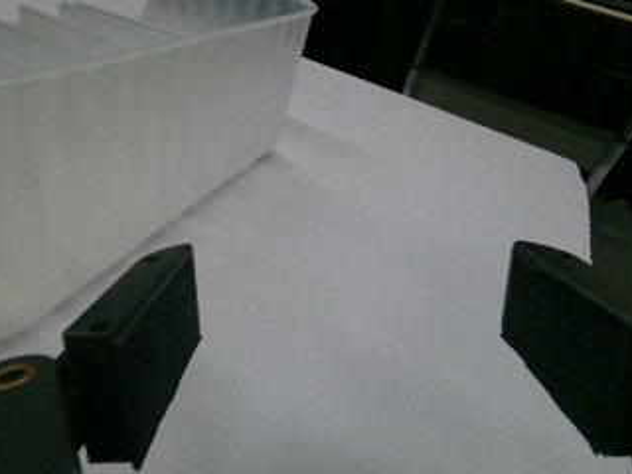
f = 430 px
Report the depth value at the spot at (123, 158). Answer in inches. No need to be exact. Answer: Approx. 6 inches.
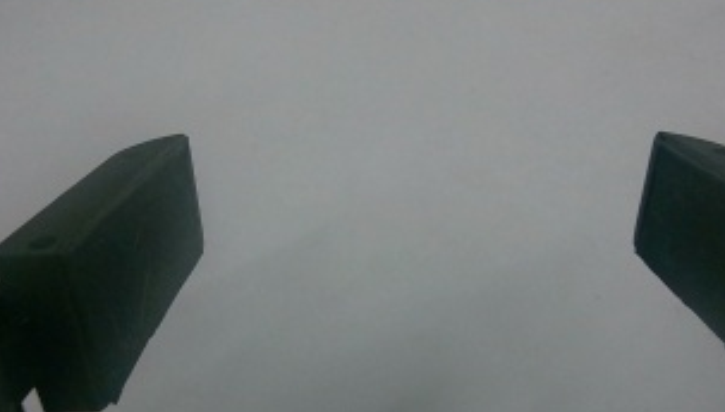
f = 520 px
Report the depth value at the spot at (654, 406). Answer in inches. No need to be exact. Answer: Approx. 5 inches.
